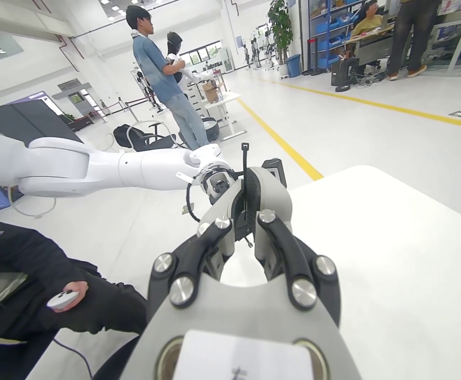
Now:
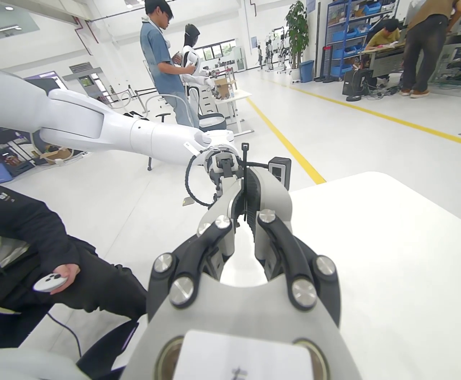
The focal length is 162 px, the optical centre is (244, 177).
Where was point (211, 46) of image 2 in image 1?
[197, 50]
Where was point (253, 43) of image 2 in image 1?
[238, 42]
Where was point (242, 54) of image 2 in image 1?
[228, 54]
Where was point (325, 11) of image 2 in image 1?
[306, 4]
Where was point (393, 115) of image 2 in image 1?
[383, 102]
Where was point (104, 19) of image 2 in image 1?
[87, 34]
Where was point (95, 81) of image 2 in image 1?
[85, 97]
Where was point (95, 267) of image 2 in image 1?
[97, 287]
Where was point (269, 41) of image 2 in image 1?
[254, 39]
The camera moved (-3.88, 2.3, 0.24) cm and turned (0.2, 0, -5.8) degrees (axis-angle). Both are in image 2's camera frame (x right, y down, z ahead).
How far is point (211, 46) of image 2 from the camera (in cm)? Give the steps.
In image 1: (197, 50)
Lens distortion: small
Corrected for the turn = (197, 50) rotated by (-0.2, 0, 5.8) degrees = (210, 47)
Shift in x = 210 − 211 = -1 px, too small to triangulate
Estimated depth ≈ 561.9 cm
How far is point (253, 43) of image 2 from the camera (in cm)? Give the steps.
In image 1: (238, 42)
Lens distortion: small
Corrected for the turn = (238, 42) rotated by (-0.2, 0, 5.8) degrees = (252, 43)
Shift in x = 252 − 253 = -1 px, too small to triangulate
Estimated depth ≈ 576.0 cm
